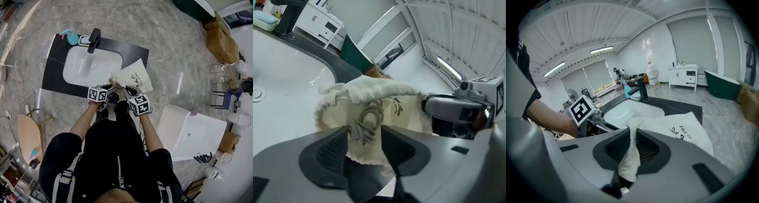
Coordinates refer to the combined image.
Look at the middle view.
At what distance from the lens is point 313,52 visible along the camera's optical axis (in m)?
0.192

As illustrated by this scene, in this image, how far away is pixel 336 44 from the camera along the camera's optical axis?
1916 mm

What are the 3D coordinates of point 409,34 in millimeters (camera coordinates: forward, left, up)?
(2755, -1337, 2631)

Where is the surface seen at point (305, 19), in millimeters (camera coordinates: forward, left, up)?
(787, 1474, 1654)

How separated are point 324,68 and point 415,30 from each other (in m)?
3.875

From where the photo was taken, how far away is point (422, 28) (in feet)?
7.678

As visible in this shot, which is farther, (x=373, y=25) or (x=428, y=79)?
(x=428, y=79)

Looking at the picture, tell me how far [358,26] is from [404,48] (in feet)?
7.414

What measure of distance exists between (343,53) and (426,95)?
240.3 cm

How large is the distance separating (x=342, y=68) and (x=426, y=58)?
490.4 cm

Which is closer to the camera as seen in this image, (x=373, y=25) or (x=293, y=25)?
(x=293, y=25)

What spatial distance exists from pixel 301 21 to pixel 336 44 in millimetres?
1206

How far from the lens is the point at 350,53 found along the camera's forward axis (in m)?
1.844

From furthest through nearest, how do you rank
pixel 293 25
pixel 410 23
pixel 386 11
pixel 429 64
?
pixel 429 64 > pixel 410 23 > pixel 386 11 > pixel 293 25

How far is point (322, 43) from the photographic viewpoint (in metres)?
1.560

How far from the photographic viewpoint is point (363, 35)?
2.172 m

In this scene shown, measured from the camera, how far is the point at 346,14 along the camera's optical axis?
1.434 meters

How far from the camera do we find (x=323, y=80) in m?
0.212

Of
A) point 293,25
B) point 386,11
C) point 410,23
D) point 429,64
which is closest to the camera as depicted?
point 293,25

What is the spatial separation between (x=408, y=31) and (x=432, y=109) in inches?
145.76

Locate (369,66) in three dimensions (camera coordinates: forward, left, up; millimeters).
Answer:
(2571, 305, 1126)

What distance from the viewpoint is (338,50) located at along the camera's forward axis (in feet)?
6.872
